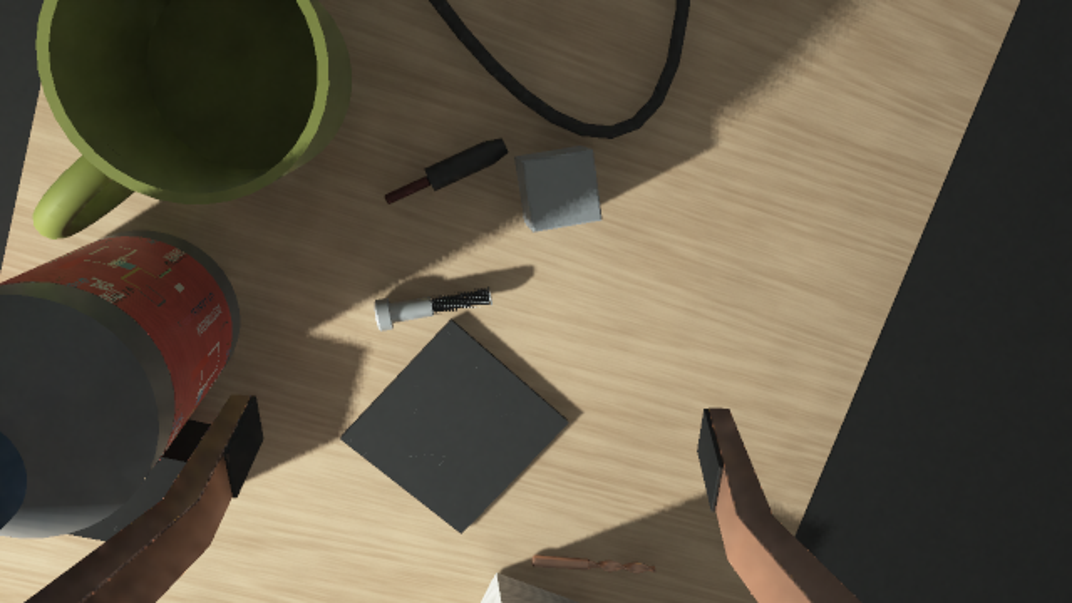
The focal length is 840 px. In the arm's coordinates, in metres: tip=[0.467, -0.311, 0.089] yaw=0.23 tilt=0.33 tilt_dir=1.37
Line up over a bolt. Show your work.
Bolt: pixel (426, 307)
Where the gripper would land: (448, 264)
Error right in the picture ≈ -0.010 m
Error up in the picture ≈ -0.015 m
Picture right, in the arm's axes = (cos(yaw), sin(yaw)) = (cos(0.23), sin(0.23)) = (0.974, 0.228)
Picture up, in the arm's axes = (-sin(yaw), cos(yaw)) = (-0.228, 0.974)
Move = error right × picture right + error up × picture up = -0.010 × (0.974, 0.228) + (-0.015) × (-0.228, 0.974) = (-0.006, -0.017) m
Goal = tip + move = (0.467, -0.311) + (-0.006, -0.017) = (0.461, -0.328) m
Distance to move = √((-0.006)² + (-0.017)²) = 0.018 m
Lined up to begin with (within 0.02 m)? 0.018 < 0.02, so yes
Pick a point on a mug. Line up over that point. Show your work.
Mug: pixel (185, 99)
Where the gripper would land: (448, 264)
Error right in the picture ≈ -0.094 m
Error up in the picture ≈ 0.060 m
Picture right, in the arm's axes = (cos(yaw), sin(yaw)) = (cos(0.23), sin(0.23)) = (0.974, 0.228)
Picture up, in the arm's axes = (-sin(yaw), cos(yaw)) = (-0.228, 0.974)
Move = error right × picture right + error up × picture up = -0.094 × (0.974, 0.228) + 0.060 × (-0.228, 0.974) = (-0.105, 0.037) m
Goal = tip + move = (0.467, -0.311) + (-0.105, 0.037) = (0.362, -0.274) m
Distance to move = √((-0.105)² + 0.037²) = 0.111 m
Lined up to begin with (within 0.02 m)? 0.111 ≥ 0.02, so no
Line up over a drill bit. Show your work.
Drill bit: pixel (587, 565)
Where the gripper would land: (448, 264)
Error right in the picture ≈ 0.059 m
Error up in the picture ≈ -0.132 m
Picture right, in the arm's axes = (cos(yaw), sin(yaw)) = (cos(0.23), sin(0.23)) = (0.974, 0.228)
Picture up, in the arm's axes = (-sin(yaw), cos(yaw)) = (-0.228, 0.974)
Move = error right × picture right + error up × picture up = 0.059 × (0.974, 0.228) + (-0.132) × (-0.228, 0.974) = (0.088, -0.115) m
Goal = tip + move = (0.467, -0.311) + (0.088, -0.115) = (0.555, -0.426) m
Distance to move = √(0.088² + (-0.115)²) = 0.145 m
Lined up to begin with (within 0.02 m)? 0.145 ≥ 0.02, so no
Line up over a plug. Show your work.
Plug: pixel (454, 168)
Where the gripper would land: (448, 264)
Error right in the picture ≈ 0.002 m
Error up in the picture ≈ 0.038 m
Picture right, in the arm's axes = (cos(yaw), sin(yaw)) = (cos(0.23), sin(0.23)) = (0.974, 0.228)
Picture up, in the arm's axes = (-sin(yaw), cos(yaw)) = (-0.228, 0.974)
Move = error right × picture right + error up × picture up = 0.002 × (0.974, 0.228) + 0.038 × (-0.228, 0.974) = (-0.007, 0.037) m
Goal = tip + move = (0.467, -0.311) + (-0.007, 0.037) = (0.460, -0.274) m
Distance to move = √((-0.007)² + 0.037²) = 0.038 m
Lined up to begin with (within 0.02 m)? 0.038 ≥ 0.02, so no
